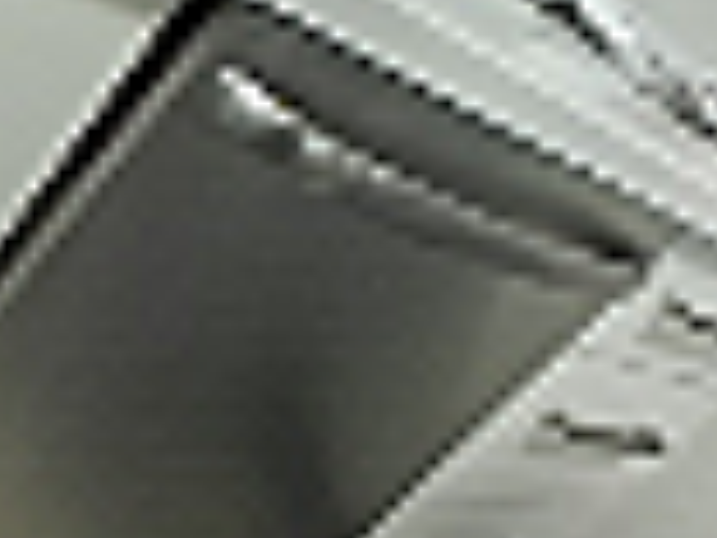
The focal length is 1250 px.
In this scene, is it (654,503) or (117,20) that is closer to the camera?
(117,20)

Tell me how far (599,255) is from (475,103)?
319 mm

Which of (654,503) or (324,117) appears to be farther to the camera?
(654,503)

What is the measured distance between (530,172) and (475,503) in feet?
1.817

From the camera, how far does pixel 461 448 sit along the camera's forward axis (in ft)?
4.139

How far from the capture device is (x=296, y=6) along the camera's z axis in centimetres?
65.8

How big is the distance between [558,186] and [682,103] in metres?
0.597

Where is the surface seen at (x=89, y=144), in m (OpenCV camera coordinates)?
(-0.152, -0.070, 0.692)

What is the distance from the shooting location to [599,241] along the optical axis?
1.079 m

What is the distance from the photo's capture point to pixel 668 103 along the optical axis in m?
1.504

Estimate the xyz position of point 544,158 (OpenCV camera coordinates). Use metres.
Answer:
(0.135, -0.083, 0.937)

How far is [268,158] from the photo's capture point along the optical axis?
2.461ft

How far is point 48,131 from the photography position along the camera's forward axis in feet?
2.178

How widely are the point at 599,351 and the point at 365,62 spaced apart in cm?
60.0

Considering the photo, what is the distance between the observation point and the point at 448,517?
1.380 m

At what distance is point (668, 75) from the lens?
4.893ft
